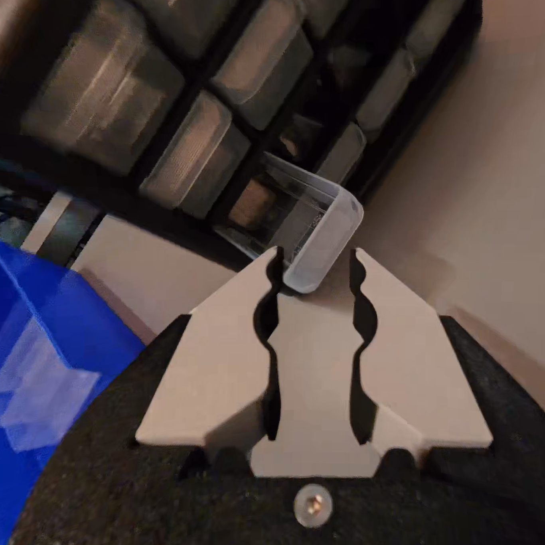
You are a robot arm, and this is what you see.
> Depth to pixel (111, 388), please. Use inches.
Approx. 3.1in
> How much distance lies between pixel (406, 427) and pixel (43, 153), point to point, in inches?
Approx. 5.5in
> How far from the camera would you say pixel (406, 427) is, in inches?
Approx. 2.4in
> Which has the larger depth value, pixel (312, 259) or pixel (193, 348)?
Pixel (312, 259)
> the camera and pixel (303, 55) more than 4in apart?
Yes
